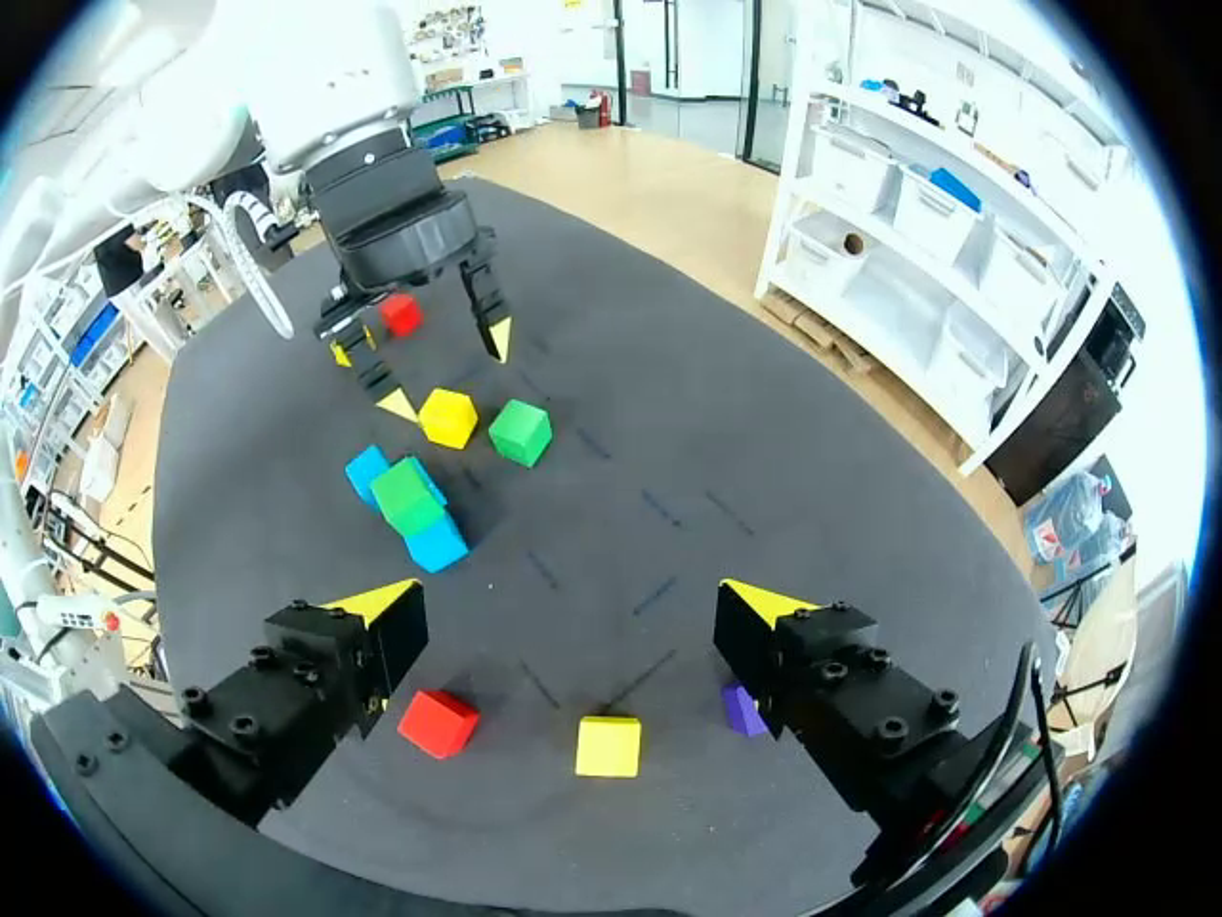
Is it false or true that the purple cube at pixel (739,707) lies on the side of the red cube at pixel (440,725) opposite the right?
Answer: False.
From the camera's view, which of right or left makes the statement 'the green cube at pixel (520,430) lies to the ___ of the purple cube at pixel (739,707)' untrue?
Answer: Right.
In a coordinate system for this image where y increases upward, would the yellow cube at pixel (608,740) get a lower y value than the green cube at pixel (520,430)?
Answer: Yes.
